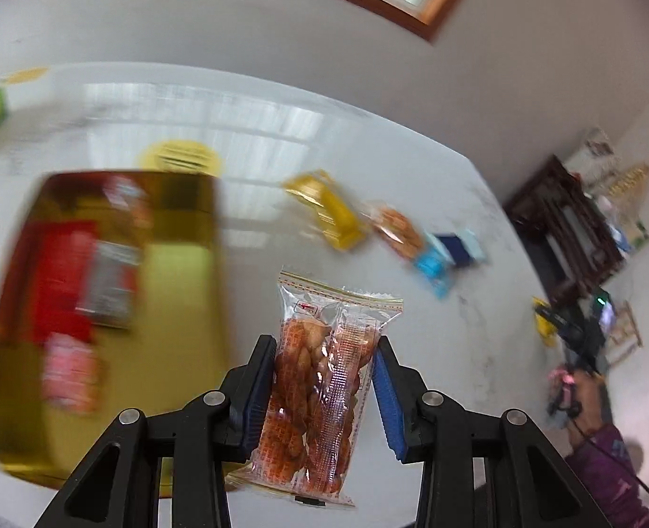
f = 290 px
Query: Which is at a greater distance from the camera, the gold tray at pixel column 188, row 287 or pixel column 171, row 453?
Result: the gold tray at pixel column 188, row 287
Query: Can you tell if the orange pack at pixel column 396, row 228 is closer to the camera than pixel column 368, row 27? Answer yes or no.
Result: yes
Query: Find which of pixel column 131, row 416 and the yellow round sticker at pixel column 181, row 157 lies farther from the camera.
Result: the yellow round sticker at pixel column 181, row 157
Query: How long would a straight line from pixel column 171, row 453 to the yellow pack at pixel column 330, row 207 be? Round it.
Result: 0.29 m
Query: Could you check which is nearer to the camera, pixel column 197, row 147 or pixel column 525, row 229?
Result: pixel column 197, row 147
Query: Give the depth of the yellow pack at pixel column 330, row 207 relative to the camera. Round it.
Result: 0.32 m
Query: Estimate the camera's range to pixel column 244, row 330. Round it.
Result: 0.23 m
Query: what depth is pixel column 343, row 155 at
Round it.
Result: 0.44 m
